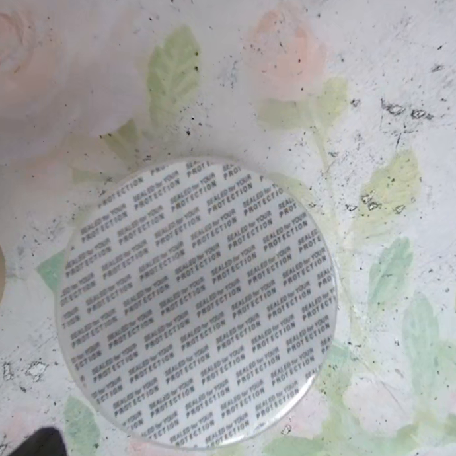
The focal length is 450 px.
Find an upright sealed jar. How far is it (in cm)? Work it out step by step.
Pixel: (195, 301)
Edge pixels: (195, 158), (195, 450)
Size in the image = 450 − 158 = 292 px
Physical size ≈ 8.3 cm
Depth = focal length × physical size ÷ size in the image = 450 × 8.3 ÷ 292 = 12.8 cm
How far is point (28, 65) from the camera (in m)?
0.237
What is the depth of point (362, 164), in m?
0.252
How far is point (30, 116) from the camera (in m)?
0.238
